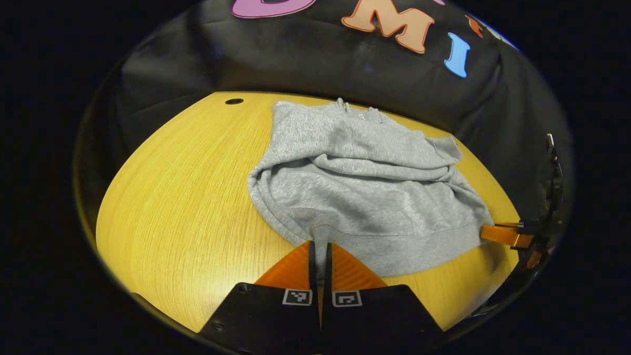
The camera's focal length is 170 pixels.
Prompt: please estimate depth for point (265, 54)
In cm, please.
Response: 36 cm

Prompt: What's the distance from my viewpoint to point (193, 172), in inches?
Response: 7 in

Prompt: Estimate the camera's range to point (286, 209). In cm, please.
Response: 16 cm

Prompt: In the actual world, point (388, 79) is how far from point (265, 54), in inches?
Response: 16 in

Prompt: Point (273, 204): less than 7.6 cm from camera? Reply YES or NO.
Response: NO

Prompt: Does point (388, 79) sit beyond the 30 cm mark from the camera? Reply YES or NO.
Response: YES

